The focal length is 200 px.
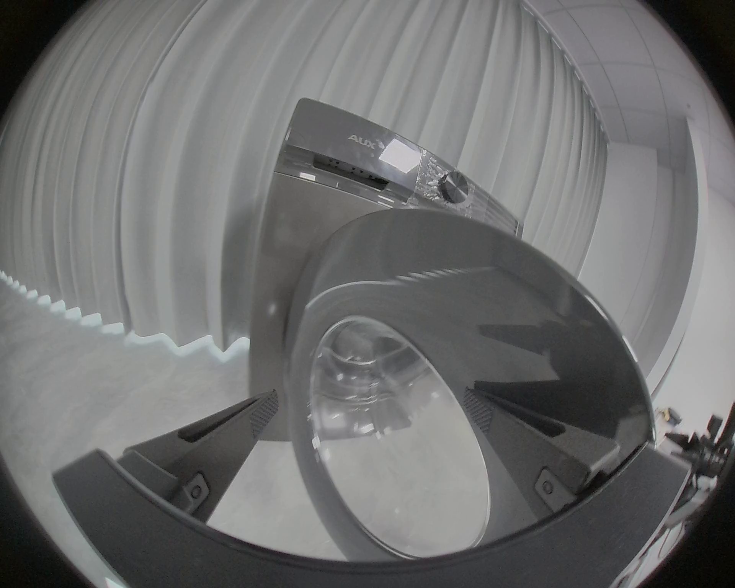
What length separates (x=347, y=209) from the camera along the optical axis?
297 mm

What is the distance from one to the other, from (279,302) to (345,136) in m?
0.285

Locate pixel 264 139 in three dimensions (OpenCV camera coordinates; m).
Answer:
(-0.345, -0.525, 0.523)

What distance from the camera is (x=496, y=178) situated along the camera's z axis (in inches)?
30.59

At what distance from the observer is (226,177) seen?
1.596ft

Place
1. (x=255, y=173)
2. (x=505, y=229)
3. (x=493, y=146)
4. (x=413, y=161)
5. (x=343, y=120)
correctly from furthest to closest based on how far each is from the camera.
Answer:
(x=493, y=146), (x=255, y=173), (x=505, y=229), (x=413, y=161), (x=343, y=120)

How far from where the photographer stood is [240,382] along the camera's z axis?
666mm

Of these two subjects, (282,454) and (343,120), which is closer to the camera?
(343,120)

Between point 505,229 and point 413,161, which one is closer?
point 413,161

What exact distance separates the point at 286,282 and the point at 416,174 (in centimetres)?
28.3

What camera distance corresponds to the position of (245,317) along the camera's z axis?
2.584 feet

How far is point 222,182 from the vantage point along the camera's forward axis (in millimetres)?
492

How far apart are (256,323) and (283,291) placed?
0.083m

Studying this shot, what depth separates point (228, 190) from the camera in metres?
0.500

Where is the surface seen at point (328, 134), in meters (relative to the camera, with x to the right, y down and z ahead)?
(-0.053, -0.228, 0.235)

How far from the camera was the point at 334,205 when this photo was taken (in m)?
0.288

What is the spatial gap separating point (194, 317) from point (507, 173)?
164.7cm

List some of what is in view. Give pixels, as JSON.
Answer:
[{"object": "door", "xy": [429, 368]}]
